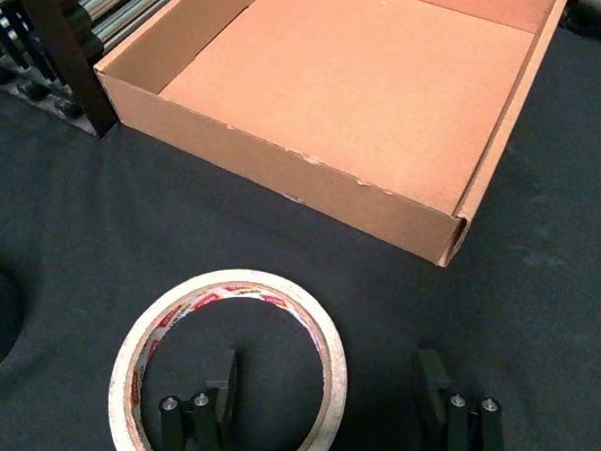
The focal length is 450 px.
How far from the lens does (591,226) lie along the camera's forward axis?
0.209 meters

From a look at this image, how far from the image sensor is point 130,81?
248 millimetres

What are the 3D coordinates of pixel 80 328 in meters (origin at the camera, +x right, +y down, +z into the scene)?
(-0.096, 0.045, 0.195)

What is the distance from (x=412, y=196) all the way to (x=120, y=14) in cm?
18.1

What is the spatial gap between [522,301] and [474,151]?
0.284 feet

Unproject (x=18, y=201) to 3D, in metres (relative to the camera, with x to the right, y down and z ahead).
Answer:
(-0.147, -0.013, 0.235)

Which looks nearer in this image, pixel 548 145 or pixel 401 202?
pixel 401 202

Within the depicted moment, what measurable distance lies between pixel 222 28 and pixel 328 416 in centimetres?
25.2

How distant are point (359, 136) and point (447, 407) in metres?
0.148

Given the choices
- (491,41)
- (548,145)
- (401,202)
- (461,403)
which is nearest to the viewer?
(461,403)

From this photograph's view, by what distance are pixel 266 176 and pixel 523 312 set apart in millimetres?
132

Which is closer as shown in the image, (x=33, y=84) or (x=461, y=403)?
(x=461, y=403)

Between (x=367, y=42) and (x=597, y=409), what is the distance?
0.238 m

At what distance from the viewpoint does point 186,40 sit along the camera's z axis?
0.275 m

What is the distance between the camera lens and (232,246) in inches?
8.39

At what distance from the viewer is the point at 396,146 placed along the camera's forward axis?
241 mm

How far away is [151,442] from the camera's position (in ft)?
0.552

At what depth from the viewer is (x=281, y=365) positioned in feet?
0.596

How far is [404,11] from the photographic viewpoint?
1.009 ft

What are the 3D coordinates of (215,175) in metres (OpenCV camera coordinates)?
(-0.045, -0.027, 0.237)

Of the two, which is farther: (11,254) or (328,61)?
(328,61)

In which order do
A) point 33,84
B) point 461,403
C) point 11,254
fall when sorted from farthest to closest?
point 33,84
point 11,254
point 461,403

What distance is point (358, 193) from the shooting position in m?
0.190
